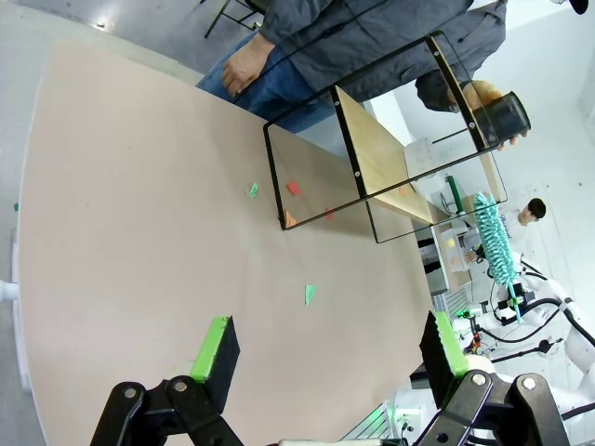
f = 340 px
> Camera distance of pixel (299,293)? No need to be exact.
54 cm
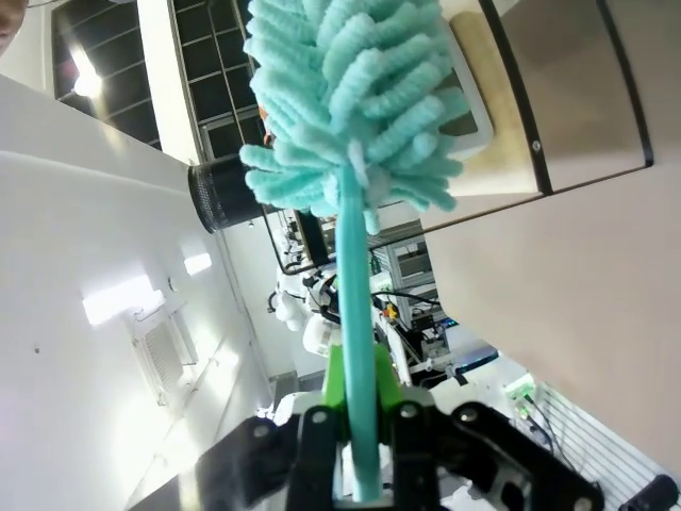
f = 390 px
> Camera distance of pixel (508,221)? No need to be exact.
61 cm
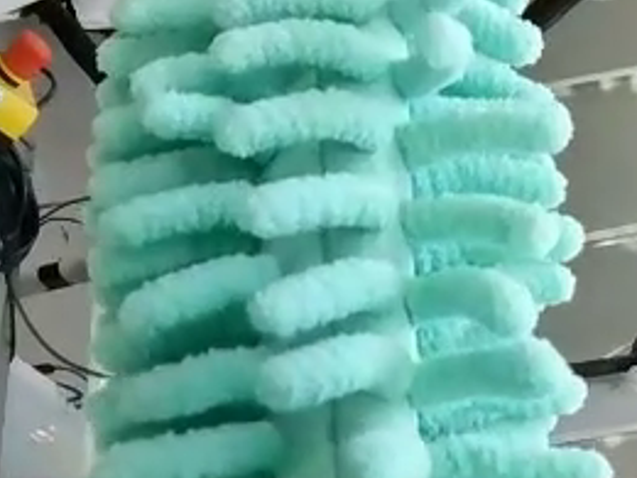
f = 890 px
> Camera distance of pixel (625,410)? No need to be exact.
241 cm
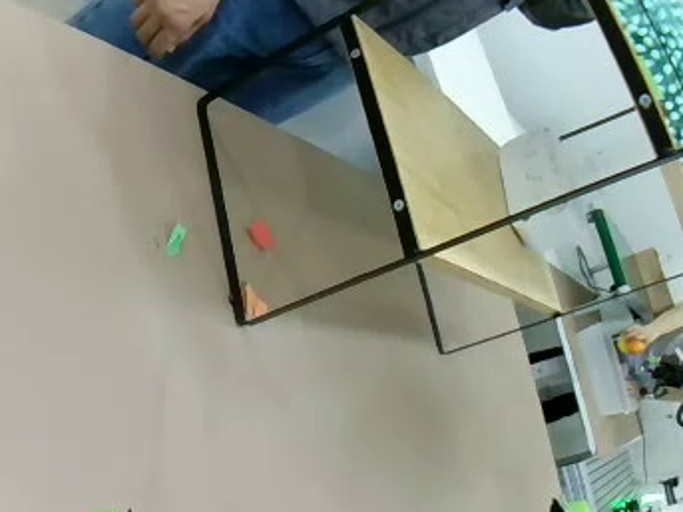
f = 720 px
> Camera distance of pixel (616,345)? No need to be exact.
241 cm
